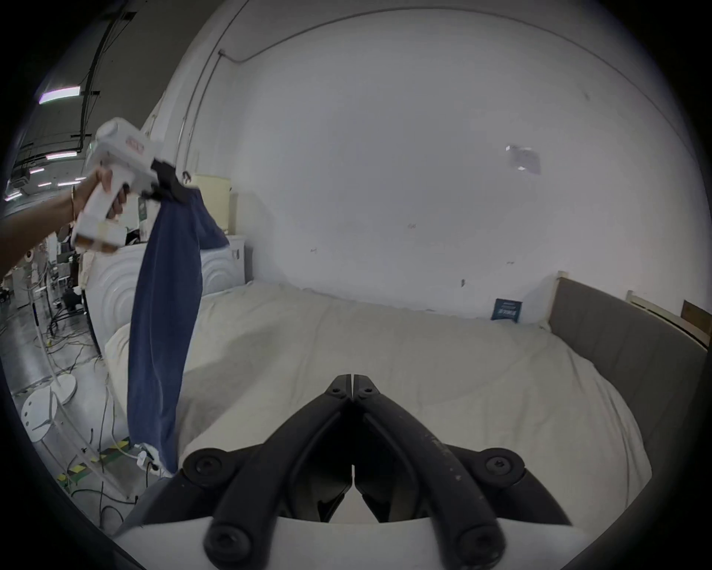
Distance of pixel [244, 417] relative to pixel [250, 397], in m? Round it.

approx. 0.06 m

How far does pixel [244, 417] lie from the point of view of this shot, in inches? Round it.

approx. 14 in

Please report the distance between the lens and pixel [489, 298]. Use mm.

approx. 1070 mm

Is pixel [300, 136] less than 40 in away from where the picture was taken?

no

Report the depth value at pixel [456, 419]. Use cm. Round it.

approx. 39 cm

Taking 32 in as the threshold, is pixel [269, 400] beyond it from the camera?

no

